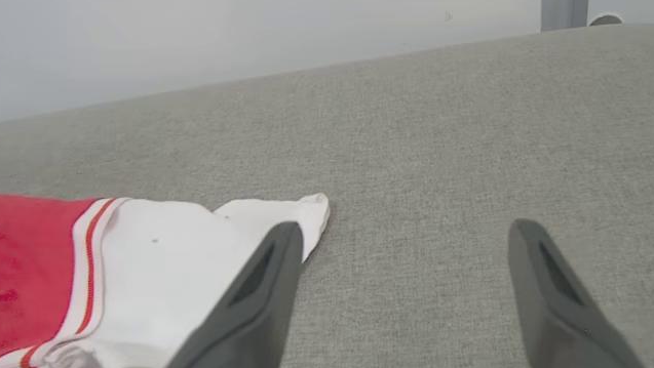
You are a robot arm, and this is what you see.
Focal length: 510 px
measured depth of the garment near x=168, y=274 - 0.24m
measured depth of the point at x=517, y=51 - 0.32m
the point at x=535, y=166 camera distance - 0.25m
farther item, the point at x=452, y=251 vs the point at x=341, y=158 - the point at x=341, y=158
